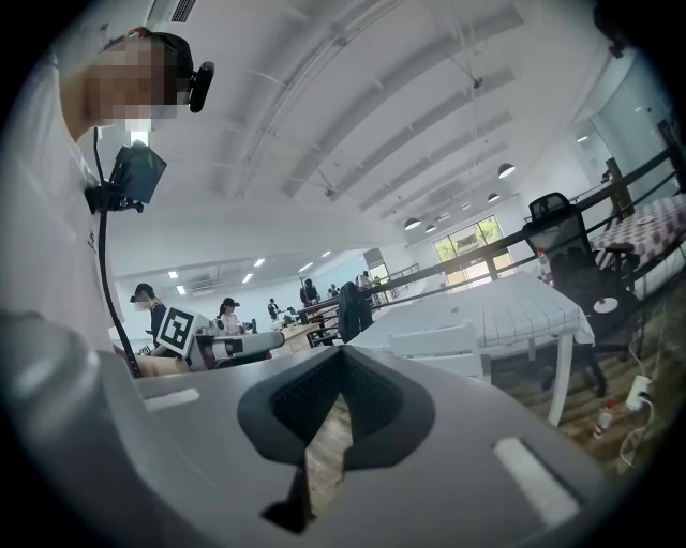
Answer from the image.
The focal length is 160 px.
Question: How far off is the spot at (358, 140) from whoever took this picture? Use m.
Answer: Looks like 2.845 meters.

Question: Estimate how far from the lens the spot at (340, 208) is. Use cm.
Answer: Around 490.7 centimeters.

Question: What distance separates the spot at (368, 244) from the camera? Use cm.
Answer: 509.9 centimeters.

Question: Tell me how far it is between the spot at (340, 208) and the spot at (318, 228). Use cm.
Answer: The distance is about 133.9 centimeters.

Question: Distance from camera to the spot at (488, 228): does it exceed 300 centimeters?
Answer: Yes.

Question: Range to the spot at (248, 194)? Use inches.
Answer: Maybe 117.2 inches.

